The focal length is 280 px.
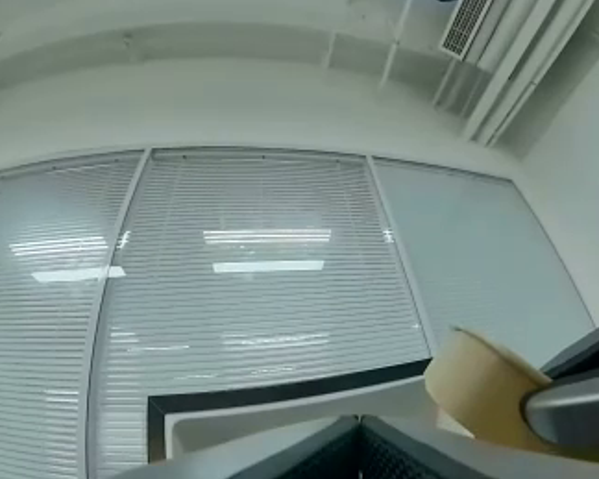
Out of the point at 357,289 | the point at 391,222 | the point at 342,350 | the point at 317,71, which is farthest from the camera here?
the point at 317,71

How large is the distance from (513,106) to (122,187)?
2.20 meters

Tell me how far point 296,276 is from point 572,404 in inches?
35.92

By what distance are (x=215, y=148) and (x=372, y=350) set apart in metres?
1.14

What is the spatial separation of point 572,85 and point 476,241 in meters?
1.40

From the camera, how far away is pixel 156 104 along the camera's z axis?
1579 millimetres

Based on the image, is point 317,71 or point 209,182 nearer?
point 209,182

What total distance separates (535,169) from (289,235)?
1775mm

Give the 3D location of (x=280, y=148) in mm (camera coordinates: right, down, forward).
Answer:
(-100, -441, 1369)

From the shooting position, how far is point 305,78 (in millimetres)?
1901

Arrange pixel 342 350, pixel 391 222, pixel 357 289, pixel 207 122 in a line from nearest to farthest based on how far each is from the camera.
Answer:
pixel 342 350
pixel 357 289
pixel 391 222
pixel 207 122

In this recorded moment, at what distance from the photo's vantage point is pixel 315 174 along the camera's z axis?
129.6cm

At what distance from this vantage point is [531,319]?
908 mm

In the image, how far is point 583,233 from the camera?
3.642 ft

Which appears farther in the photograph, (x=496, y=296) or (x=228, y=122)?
(x=228, y=122)

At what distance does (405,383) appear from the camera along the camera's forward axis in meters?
0.33

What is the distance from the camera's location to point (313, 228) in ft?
3.62

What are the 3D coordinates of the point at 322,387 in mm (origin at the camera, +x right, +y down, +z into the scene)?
(24, 180, 312)

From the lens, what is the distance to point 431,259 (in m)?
1.05

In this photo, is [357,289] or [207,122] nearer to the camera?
[357,289]

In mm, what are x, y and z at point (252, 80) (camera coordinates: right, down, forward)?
(-339, -1064, 1812)

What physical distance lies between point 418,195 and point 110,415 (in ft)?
4.84

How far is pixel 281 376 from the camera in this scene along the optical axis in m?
0.77
